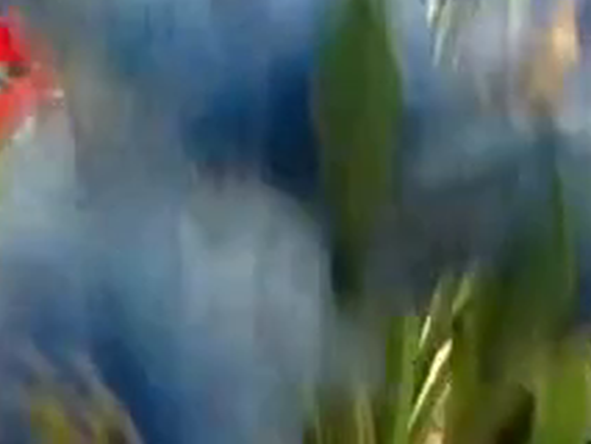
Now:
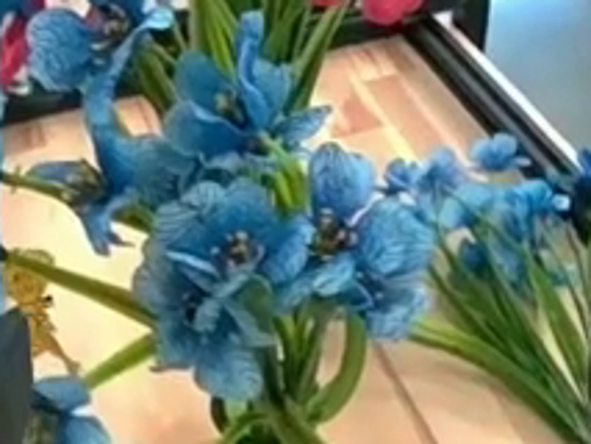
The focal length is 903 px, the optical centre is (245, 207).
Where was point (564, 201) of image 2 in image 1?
out of view
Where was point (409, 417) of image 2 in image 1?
out of view
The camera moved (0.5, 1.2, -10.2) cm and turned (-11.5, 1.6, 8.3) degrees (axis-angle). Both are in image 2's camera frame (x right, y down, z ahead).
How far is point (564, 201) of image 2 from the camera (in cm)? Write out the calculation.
Same point in image 1: out of view, so can't triangulate
Estimated depth ≈ 47.1 cm
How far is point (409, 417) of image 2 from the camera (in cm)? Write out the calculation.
Same point in image 1: out of view, so can't triangulate
Estimated depth ≈ 43.3 cm
